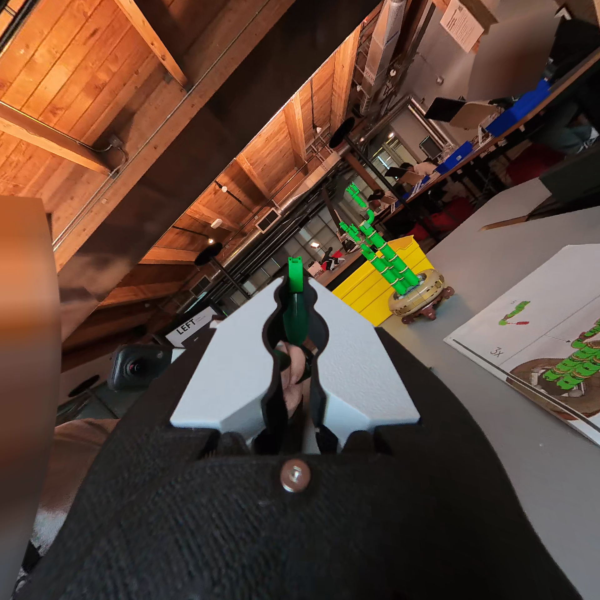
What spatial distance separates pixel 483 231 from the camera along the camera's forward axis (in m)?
0.547

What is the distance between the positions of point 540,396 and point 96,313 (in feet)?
20.719

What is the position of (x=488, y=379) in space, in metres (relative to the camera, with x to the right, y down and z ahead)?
(0.175, 0.074, 0.234)

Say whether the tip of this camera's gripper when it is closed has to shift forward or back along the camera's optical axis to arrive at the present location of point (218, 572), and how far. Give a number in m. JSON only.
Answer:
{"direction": "back", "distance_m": 0.114}

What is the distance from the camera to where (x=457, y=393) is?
9.76 inches

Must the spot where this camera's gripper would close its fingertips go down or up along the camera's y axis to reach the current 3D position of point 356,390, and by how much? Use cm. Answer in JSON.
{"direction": "down", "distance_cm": 3.9}

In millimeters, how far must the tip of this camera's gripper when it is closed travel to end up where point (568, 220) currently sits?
428

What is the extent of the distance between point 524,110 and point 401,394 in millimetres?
2407

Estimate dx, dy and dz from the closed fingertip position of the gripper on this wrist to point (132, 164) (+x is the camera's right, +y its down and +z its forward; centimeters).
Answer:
(-188.9, -151.8, 268.6)

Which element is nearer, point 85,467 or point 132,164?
point 85,467

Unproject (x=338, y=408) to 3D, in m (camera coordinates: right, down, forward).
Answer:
(0.010, 0.029, 0.068)

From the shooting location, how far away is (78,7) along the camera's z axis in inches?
72.41

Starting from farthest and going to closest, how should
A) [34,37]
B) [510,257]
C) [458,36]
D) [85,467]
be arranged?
[458,36]
[34,37]
[510,257]
[85,467]

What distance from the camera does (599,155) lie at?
0.314 m

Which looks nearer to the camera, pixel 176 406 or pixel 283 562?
pixel 283 562

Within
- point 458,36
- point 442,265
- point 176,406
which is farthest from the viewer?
point 458,36

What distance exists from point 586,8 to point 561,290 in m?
7.196

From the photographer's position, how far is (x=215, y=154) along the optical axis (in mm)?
2761

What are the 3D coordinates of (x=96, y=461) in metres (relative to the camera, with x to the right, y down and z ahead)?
(-0.046, 0.036, 0.057)

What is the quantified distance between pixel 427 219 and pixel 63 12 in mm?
4343

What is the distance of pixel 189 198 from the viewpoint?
285.5 cm

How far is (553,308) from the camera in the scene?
243mm

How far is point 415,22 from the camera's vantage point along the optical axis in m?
4.831

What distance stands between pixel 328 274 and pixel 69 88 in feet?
9.088

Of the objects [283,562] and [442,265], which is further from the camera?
[442,265]

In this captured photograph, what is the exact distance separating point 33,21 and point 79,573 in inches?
124.75

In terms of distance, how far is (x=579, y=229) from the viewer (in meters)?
0.313
